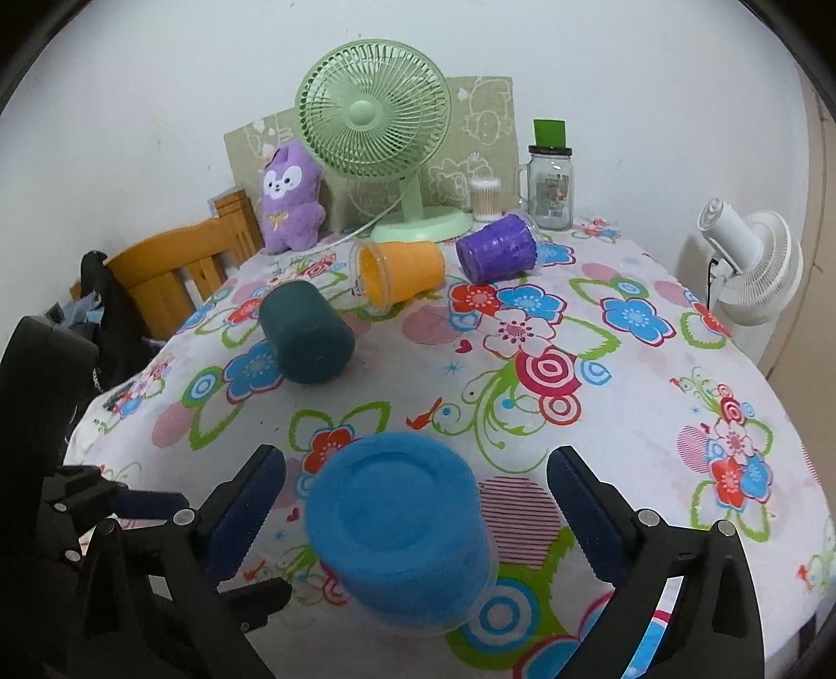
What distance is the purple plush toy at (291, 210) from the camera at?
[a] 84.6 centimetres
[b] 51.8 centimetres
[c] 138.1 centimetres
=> b
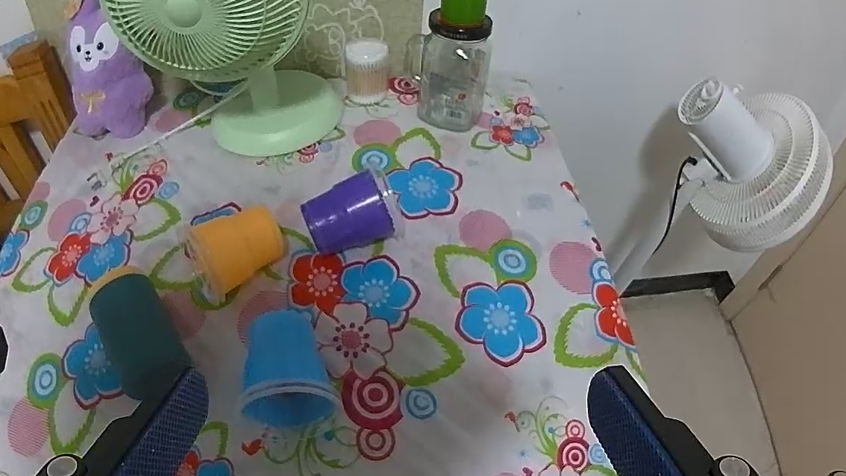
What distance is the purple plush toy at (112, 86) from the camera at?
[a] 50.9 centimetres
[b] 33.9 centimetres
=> a
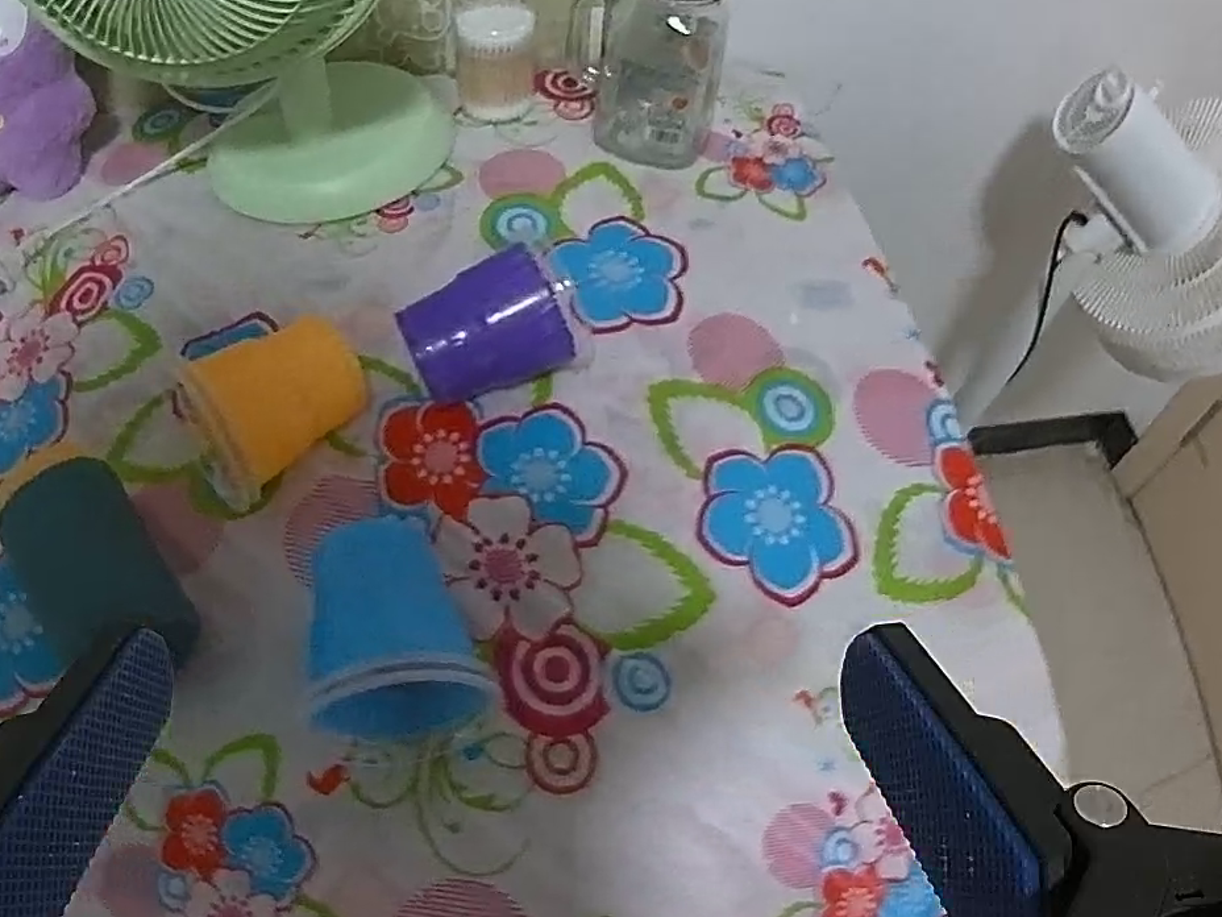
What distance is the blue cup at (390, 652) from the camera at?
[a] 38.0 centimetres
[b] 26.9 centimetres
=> b
